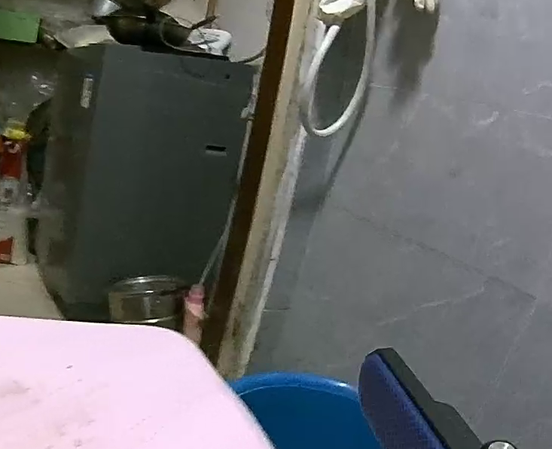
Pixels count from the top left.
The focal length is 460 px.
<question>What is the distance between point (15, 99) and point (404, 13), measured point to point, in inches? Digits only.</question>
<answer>62.2</answer>
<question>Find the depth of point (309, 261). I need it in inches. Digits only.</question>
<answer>46.0</answer>
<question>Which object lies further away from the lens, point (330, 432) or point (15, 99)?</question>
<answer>point (15, 99)</answer>
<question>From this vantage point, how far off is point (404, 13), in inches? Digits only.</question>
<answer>36.8</answer>
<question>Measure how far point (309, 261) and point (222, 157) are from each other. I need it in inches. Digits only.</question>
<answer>18.4</answer>
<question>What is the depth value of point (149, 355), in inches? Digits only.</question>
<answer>16.8</answer>
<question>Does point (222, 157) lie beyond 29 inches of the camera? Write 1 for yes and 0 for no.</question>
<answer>1</answer>
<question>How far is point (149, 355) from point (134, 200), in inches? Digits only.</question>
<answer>36.1</answer>
